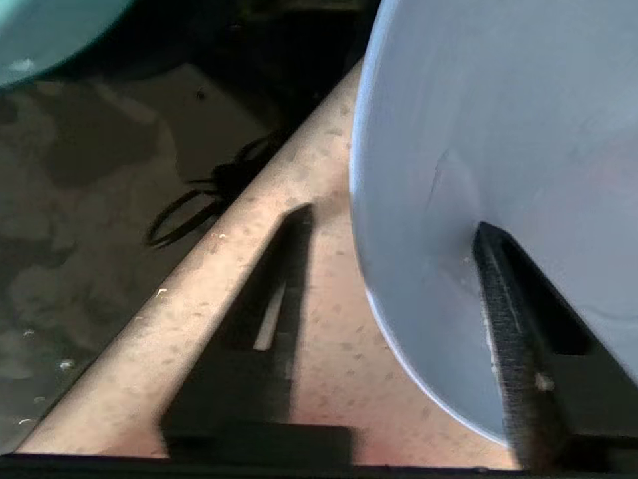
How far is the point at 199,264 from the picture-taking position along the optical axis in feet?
0.41

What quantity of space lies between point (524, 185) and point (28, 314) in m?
0.15

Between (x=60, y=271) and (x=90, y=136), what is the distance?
39 millimetres

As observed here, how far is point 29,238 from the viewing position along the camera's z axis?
4.91 inches

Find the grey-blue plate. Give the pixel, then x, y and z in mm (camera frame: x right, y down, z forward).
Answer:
[565, 165], at (75, -22, 125)

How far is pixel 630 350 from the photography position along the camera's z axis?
5.72 inches

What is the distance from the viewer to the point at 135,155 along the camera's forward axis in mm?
121

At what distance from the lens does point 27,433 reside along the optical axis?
5.48 inches

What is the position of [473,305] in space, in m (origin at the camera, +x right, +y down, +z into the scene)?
(0.049, 0.021, 0.133)

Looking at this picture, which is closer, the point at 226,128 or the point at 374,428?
the point at 226,128

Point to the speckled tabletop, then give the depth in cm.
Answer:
(299,185), 11.9 cm

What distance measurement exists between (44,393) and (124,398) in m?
0.02

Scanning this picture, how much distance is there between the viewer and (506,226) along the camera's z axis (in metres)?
0.13

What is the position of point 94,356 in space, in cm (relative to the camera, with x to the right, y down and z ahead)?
(-6.8, 3.6, 13.5)

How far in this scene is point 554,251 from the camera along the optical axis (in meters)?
0.13

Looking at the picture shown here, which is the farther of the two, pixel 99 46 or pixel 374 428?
pixel 374 428

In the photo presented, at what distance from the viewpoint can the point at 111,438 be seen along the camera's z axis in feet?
0.46

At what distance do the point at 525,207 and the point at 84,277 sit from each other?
13.2 centimetres
